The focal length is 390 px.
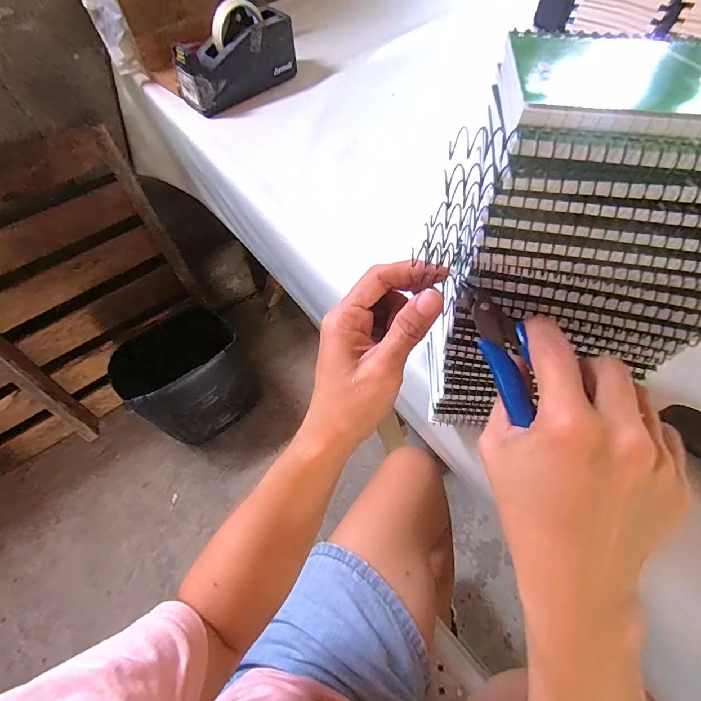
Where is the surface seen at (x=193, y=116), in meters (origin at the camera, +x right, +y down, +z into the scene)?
(-0.259, -0.384, 0.627)

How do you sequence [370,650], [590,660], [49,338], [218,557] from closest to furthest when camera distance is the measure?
[590,660] < [218,557] < [370,650] < [49,338]

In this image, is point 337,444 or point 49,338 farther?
point 49,338

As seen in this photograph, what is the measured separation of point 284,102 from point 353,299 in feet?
1.954

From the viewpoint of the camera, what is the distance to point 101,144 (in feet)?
2.710

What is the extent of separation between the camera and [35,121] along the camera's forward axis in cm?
79.9

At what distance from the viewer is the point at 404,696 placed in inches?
15.55

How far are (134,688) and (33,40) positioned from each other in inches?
40.52

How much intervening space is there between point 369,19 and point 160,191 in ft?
2.225

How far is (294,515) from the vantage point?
0.887 feet

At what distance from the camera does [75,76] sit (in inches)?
30.69

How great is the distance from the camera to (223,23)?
586mm

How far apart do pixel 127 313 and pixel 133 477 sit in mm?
469

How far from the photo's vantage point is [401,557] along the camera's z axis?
488 mm

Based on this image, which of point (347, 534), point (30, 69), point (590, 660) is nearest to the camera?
point (590, 660)

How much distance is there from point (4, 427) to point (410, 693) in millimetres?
1208

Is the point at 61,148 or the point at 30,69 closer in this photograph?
the point at 30,69

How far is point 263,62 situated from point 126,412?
105.3 cm

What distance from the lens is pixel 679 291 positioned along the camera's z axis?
0.650 feet

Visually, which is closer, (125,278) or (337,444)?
(337,444)

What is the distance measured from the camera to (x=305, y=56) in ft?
2.336

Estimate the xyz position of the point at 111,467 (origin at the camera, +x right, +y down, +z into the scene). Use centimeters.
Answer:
(-70.1, 33.9, 114.6)

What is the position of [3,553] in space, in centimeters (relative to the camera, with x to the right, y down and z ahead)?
(-92.2, 53.6, 103.9)
